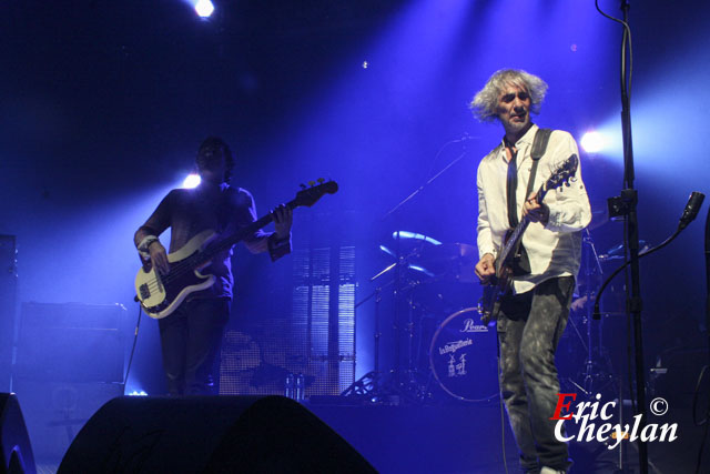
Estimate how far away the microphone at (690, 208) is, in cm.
265.2
